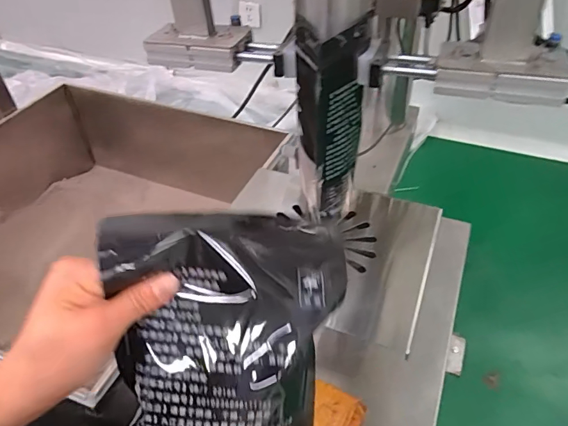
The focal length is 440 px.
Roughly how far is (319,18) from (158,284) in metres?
0.281

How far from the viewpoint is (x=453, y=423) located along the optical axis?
86.4cm

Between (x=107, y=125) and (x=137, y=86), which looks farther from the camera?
(x=137, y=86)

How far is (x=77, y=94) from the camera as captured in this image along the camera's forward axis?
131.1cm

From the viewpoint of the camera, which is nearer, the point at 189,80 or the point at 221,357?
the point at 221,357

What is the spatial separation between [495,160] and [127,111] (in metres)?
1.251

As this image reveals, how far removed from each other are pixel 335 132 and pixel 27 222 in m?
1.145

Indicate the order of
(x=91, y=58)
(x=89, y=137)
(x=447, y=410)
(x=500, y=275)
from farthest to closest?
(x=91, y=58) > (x=89, y=137) > (x=500, y=275) > (x=447, y=410)

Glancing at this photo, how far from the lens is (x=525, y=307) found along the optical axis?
3.963ft

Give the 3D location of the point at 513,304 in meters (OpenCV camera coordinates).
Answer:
(0.633, 0.252, 1.225)

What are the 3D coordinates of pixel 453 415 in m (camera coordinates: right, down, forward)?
(0.333, 0.398, 0.873)

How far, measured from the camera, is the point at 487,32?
15.35 inches

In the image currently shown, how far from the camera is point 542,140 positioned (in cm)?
167.2

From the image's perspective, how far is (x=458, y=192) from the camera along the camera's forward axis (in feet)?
4.623

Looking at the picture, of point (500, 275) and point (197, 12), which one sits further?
point (500, 275)

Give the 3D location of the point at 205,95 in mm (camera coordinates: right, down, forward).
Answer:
(-359, -540, 2033)

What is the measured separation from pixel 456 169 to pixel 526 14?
1.180 m

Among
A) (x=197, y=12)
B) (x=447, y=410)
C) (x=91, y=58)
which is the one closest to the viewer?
(x=197, y=12)

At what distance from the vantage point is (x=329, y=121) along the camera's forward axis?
449 mm

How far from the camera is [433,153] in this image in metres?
1.577

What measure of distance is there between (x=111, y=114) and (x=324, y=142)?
1073 millimetres

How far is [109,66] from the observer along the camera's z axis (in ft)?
7.625

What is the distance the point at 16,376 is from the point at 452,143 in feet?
5.485
